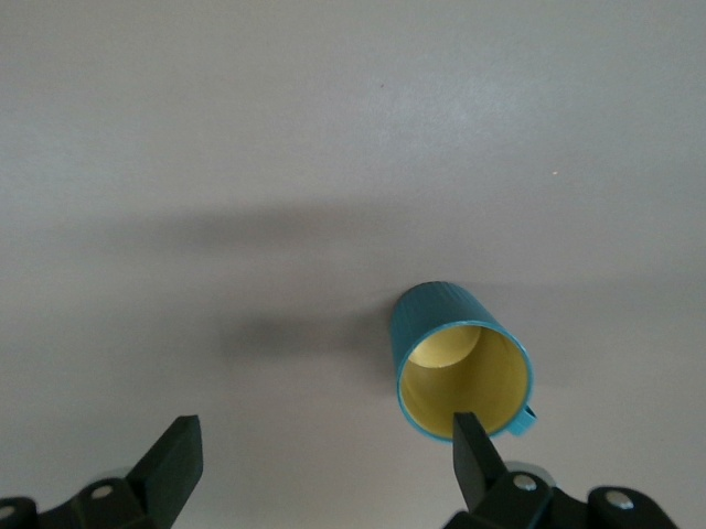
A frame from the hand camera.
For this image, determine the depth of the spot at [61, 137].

30.8 cm

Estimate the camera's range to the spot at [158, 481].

11.6 cm

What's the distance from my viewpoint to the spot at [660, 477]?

36.5 cm

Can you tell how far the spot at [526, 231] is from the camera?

31.8 cm

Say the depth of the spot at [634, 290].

32.7 cm

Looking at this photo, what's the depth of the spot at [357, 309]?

33.5 cm

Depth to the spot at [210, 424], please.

36.0 cm

